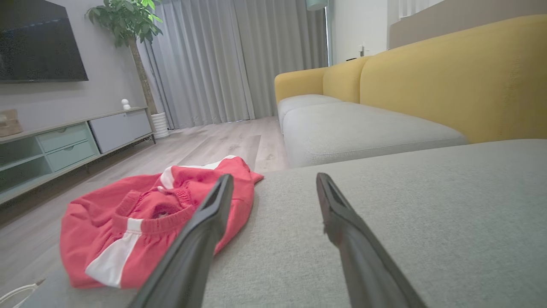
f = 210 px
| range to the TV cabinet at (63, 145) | 1.57 m. |
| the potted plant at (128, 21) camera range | 2.51 m. |
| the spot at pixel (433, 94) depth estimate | 0.85 m. |
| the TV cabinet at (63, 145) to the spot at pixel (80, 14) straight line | 1.72 m. |
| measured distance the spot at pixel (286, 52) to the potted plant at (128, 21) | 2.22 m. |
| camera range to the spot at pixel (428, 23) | 1.23 m. |
